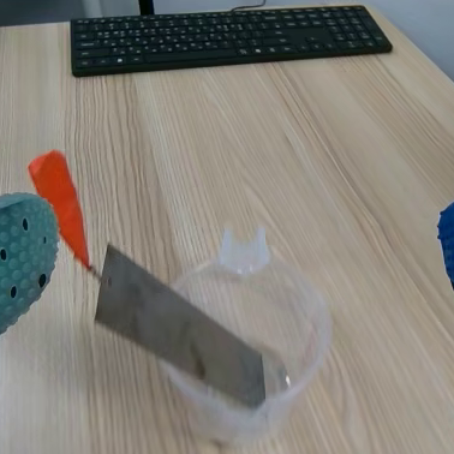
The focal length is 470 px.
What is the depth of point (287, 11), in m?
0.679
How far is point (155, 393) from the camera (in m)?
0.309
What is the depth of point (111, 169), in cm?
44.8
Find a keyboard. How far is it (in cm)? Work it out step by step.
Location: (231, 37)
Edge pixels: (71, 48), (378, 26)
Apparent size = sqrt((378 - 71)**2 + (48 - 26)**2) = 308 px
Real size ~ 41.5 cm
Depth = focal length * real size / apparent size = 470 * 41.5 / 308 = 63.3 cm
